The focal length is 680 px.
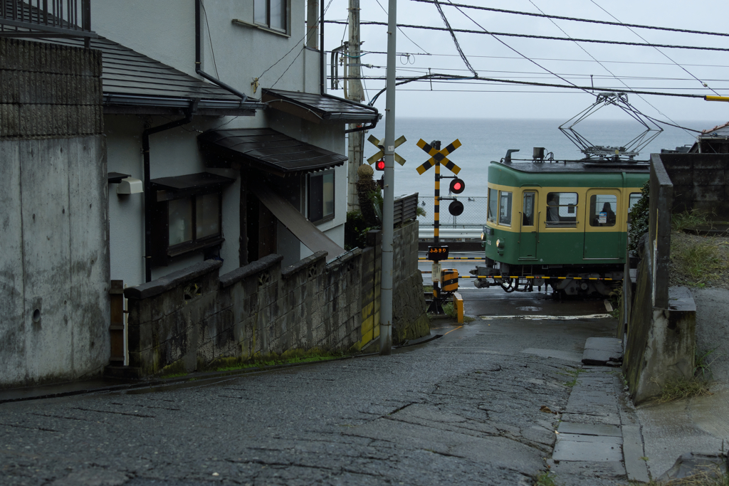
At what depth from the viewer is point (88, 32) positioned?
6.29 metres

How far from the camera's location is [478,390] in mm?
7137

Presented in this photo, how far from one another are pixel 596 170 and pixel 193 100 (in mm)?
13475

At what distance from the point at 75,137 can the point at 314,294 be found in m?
4.51

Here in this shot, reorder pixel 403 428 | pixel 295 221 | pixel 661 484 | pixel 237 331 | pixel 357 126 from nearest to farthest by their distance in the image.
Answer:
pixel 661 484 → pixel 403 428 → pixel 237 331 → pixel 295 221 → pixel 357 126

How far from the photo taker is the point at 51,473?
3.80 metres

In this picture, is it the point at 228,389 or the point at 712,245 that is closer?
the point at 228,389

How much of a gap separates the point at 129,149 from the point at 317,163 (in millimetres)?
3639

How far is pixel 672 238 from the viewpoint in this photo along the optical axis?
9.56m

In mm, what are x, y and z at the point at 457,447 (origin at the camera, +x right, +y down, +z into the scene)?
(670, 1474, 4902)

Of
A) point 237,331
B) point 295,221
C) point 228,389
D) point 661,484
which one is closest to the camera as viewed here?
point 661,484

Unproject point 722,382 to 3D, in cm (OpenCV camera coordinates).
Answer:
(303, 118, 576)

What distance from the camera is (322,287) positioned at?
32.6ft

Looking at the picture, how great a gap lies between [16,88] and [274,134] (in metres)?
6.19

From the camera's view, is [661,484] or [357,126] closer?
[661,484]

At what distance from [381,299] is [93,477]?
7.99m

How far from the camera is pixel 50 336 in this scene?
18.2ft

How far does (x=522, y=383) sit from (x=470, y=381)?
2.09 feet

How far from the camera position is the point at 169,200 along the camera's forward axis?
835cm

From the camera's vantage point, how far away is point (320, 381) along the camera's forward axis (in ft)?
23.6

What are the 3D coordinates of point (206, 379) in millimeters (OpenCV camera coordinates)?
(-1542, 1337, 6645)

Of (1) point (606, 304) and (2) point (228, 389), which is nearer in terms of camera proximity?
(2) point (228, 389)

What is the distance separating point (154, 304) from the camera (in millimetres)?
6062
